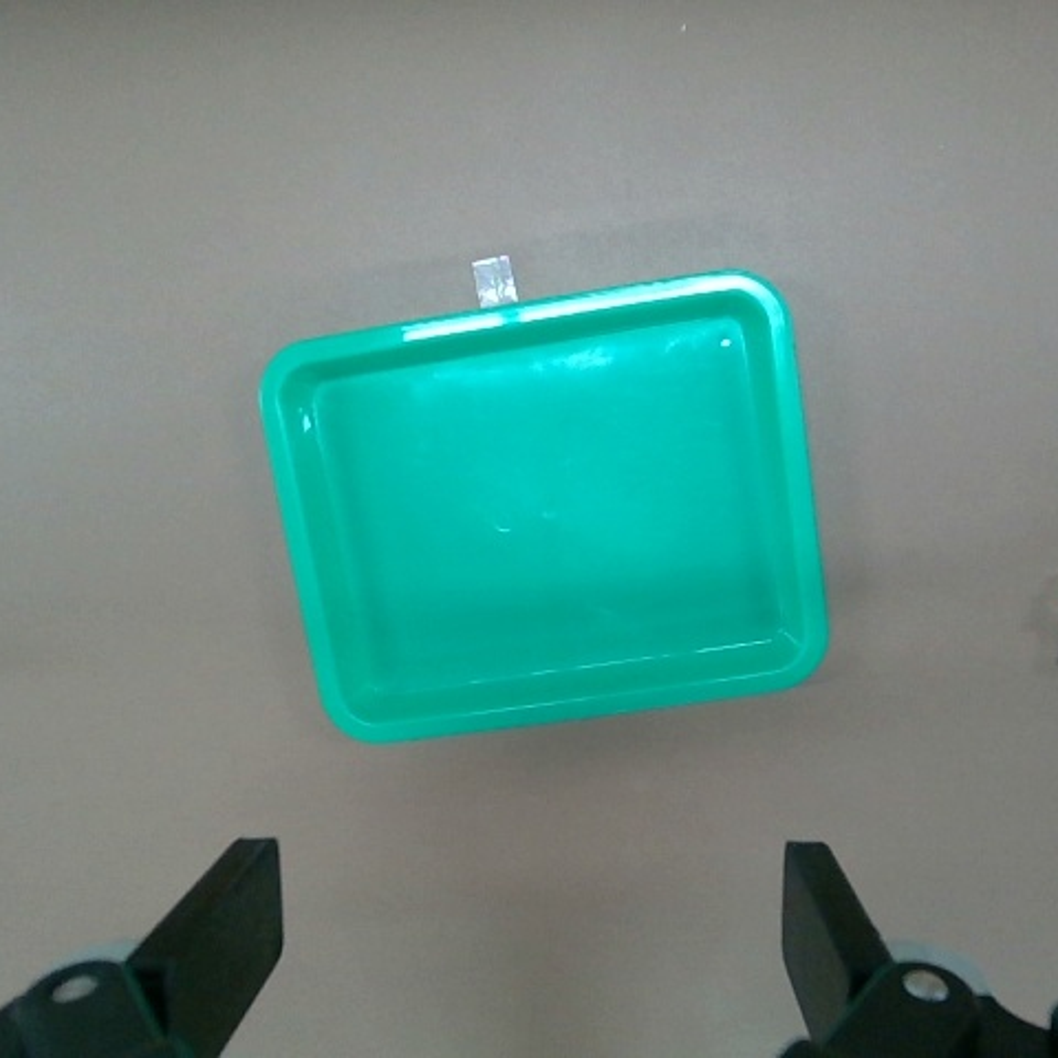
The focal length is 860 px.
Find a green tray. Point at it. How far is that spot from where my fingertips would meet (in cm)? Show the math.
Where the fingertips would meet: pixel (535, 861), depth ~ 16.4 cm
Green tray: pixel (549, 516), depth ~ 56.6 cm
Ahead = object depth - fingertip depth = 56.6 - 16.4 = 40.2 cm
Right of the fingertips ~ -1.5 cm
Down from the fingertips ~ -7.7 cm
Total distance = sqrt(ahead**2 + right**2 + down**2) = sqrt(40.2**2 + (-1.5)**2 + (-7.7)**2) = 41.0 cm
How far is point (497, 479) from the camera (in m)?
0.563
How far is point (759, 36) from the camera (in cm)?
50.9
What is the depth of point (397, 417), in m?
0.557
